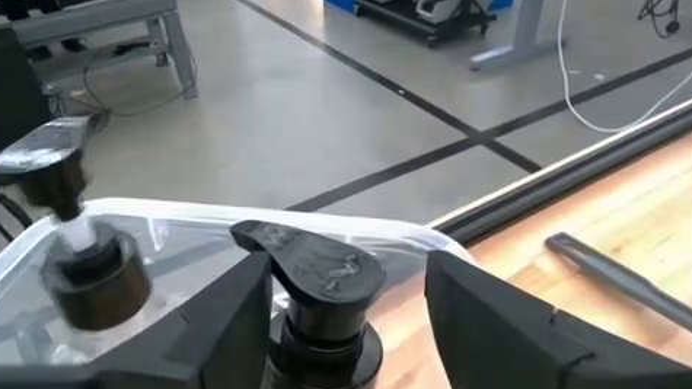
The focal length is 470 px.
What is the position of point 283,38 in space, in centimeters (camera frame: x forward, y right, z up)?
(312.4, -42.4, 104.1)

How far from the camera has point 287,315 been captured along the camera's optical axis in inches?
4.14

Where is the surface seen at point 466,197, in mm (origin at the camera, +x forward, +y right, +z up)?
(1785, 442, -11)

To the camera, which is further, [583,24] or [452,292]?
[583,24]

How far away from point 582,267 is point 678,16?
3486mm

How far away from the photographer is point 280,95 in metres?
2.483

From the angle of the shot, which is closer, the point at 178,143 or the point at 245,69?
the point at 178,143

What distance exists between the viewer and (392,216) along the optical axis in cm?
171.6

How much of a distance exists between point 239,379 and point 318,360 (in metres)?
0.028

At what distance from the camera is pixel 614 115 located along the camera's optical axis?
2.214 m

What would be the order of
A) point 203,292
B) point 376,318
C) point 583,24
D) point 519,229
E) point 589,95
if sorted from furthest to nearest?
point 583,24 > point 589,95 > point 519,229 > point 376,318 > point 203,292

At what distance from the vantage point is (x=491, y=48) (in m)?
2.848

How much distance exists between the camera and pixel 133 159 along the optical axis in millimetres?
2058

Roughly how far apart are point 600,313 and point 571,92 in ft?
7.718

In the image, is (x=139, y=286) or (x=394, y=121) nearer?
(x=139, y=286)

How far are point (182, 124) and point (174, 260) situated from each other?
2.250 metres

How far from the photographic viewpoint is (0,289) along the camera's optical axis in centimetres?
18.1

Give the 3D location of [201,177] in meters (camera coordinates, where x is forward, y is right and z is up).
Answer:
(1.935, -0.606, 0.073)

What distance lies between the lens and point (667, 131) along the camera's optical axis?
0.488 meters

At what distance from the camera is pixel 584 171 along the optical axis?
0.440 m

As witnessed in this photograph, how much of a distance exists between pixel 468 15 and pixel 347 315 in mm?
3170

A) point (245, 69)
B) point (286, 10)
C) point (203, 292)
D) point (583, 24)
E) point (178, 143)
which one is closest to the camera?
point (203, 292)

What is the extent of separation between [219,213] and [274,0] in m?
3.974
